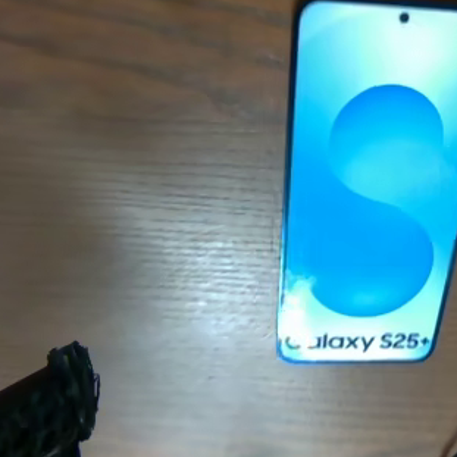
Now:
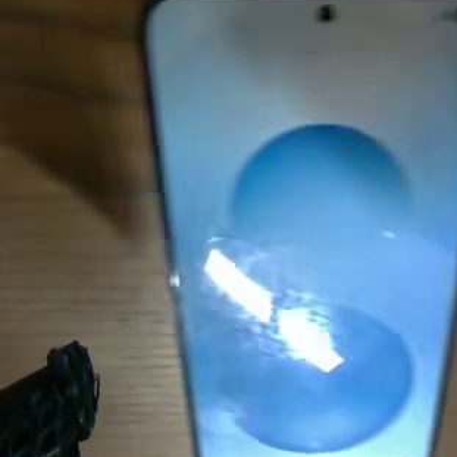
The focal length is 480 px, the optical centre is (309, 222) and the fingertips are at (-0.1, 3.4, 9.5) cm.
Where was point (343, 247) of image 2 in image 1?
[396, 167]
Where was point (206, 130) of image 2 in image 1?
[325, 85]
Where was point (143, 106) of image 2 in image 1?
[287, 69]
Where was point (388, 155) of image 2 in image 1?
[430, 107]
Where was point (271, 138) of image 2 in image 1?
[362, 92]
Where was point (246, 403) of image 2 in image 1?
[319, 276]
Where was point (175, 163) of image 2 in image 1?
[302, 107]
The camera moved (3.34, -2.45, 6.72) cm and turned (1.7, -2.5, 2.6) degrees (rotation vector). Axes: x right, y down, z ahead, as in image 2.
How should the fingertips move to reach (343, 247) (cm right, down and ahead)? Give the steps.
Match in image 1: (396, 167)
Lens distortion: small
With the camera's turn undone = (396, 167) rotated by (-1.7, 2.5, -2.6) degrees = (415, 177)
Parallax in x = 415 - 343 = 72 px
Pixels from centre = 415 - 309 = 106 px
Depth = (focal length · move right - pixels from centre · move ahead) / parallax = (480 · 3.34 - 106 · 6.72) / 72 = (1603.2 - 712.32) / 72 = 890.88 / 72 = 12.4 cm
Right of the camera = (x - centre x) · depth / focal length = (343 - 309) · 12.4 / 480 = 0.9 cm
Down from the camera = (y - centre y) · depth / focal length = (247 - 222) · 12.4 / 480 = 0.6 cm
From the fingertips = (right, down, depth) - fingertips = (0.9, 0.6, 12.4) - (-0.1, 3.4, 9.5) = (1.0, -2.8, 2.9) cm
Would the fingertips close on that exact spot? no
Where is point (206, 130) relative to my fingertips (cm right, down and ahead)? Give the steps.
Match in image 1: (325, 85)
Lens distortion: small
With the camera's turn undone = (325, 85) rotated by (-1.7, 2.5, -2.6) degrees = (340, 99)
Parallax in x = 340 - 206 = 134 px
Pixels from centre = 340 - 309 = 31 px
Depth = (focal length · move right - pixels from centre · move ahead) / parallax = (480 · 3.34 - 31 · 6.72) / 134 = (1603.2 - 208.32) / 134 = 1394.88 / 134 = 10.4 cm
Right of the camera = (x - centre x) · depth / focal length = (206 - 309) · 10.4 / 480 = -2.2 cm
Down from the camera = (y - centre y) · depth / focal length = (130 - 222) · 10.4 / 480 = -2.0 cm
From the fingertips = (right, down, depth) - fingertips = (-2.2, -2.0, 10.4) - (-0.1, 3.4, 9.5) = (-2.1, -5.4, 0.9) cm
Would the fingertips close on that exact spot? no
